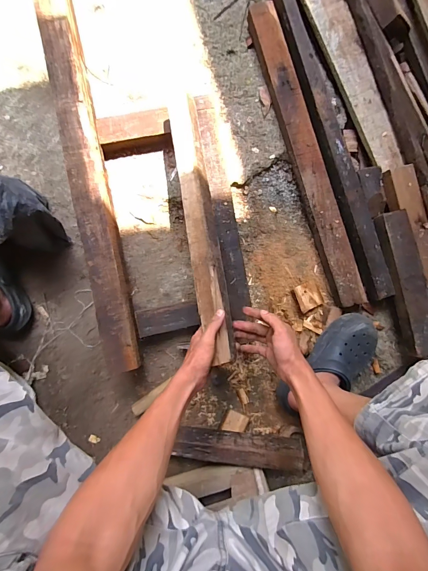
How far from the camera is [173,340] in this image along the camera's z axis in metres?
0.75

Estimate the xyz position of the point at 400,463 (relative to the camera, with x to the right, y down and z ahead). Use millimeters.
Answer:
(228, 217, 380)

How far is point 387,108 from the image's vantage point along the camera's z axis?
2.392 feet

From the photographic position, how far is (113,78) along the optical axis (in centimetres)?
73.6

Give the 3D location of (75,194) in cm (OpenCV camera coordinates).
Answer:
(-27.7, -18.2, 63.7)

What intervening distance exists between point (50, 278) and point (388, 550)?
2.445 feet

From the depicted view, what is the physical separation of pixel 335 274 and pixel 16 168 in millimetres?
775

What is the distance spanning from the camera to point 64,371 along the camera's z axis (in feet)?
2.42

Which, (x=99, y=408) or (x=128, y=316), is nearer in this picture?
(x=128, y=316)

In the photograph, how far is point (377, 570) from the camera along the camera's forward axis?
0.29 m

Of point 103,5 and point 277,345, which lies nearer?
point 277,345

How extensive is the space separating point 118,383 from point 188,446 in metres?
0.22

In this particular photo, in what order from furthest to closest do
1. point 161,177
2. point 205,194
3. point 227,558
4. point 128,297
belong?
point 161,177
point 128,297
point 205,194
point 227,558

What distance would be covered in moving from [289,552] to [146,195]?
699mm

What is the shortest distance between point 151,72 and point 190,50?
4.43 inches

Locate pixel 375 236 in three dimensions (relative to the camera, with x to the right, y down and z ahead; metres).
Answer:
(0.371, -0.113, 0.707)

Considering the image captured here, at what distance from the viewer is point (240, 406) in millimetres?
750

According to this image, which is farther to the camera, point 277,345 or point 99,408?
point 99,408

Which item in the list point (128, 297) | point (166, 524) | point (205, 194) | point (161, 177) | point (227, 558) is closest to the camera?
point (227, 558)

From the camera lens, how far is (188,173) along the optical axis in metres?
0.59

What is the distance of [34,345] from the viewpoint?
72.8cm

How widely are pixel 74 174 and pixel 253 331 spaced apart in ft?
1.56

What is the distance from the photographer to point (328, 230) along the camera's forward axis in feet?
2.35
